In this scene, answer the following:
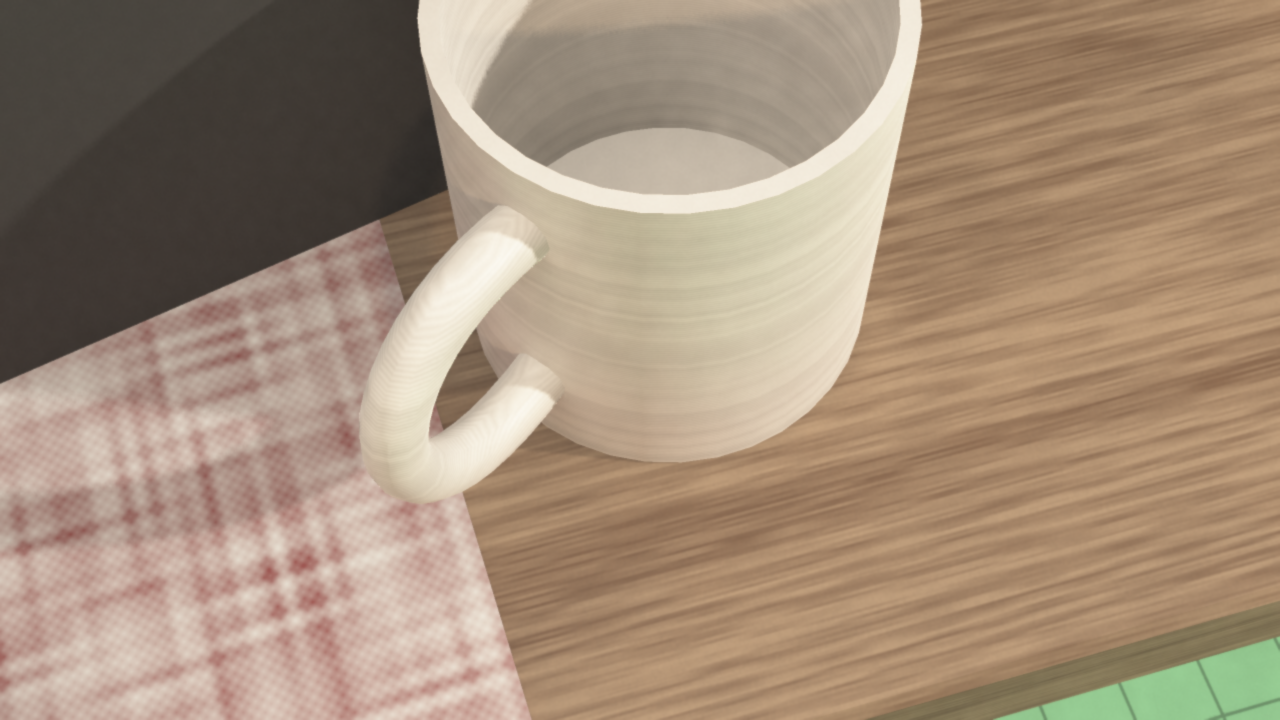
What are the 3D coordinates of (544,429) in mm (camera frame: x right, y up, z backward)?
(-17, -12, -294)

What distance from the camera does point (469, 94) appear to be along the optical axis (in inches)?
10.59

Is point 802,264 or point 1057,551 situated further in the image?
point 1057,551

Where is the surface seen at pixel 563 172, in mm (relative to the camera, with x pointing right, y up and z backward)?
(-15, 36, -315)

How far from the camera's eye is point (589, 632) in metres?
0.28

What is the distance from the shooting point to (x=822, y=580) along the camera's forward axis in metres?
0.28

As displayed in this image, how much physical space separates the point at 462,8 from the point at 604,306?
52 mm

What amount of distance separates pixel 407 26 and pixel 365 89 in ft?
0.05

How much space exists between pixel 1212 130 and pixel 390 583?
180 millimetres

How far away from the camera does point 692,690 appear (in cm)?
27.0

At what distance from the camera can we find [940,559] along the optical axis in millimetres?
281

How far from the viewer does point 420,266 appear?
1.018ft

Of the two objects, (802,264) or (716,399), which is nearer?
(802,264)

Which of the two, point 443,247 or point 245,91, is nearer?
point 245,91

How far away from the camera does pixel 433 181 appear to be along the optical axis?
313 millimetres

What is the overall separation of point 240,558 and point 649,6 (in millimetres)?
119

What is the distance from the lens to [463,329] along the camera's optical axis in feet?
0.75
